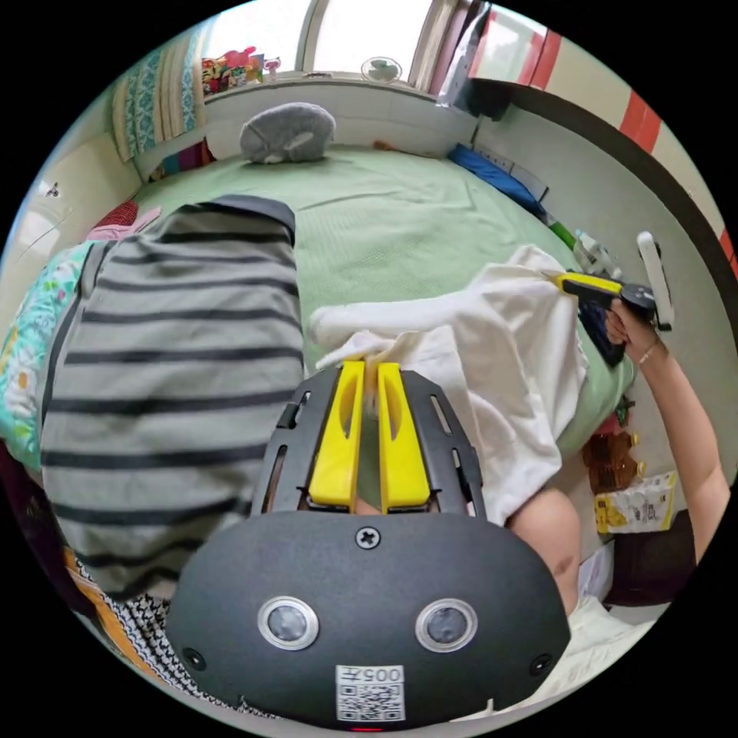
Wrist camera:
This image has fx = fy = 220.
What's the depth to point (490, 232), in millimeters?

I'd say 500mm.

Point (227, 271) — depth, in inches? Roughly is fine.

About 6in.

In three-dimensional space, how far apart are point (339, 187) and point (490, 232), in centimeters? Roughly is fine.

47cm

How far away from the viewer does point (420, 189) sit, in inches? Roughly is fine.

Maybe 23in.

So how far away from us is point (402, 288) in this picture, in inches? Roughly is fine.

Maybe 14in.

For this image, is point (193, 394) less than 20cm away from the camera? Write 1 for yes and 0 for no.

1

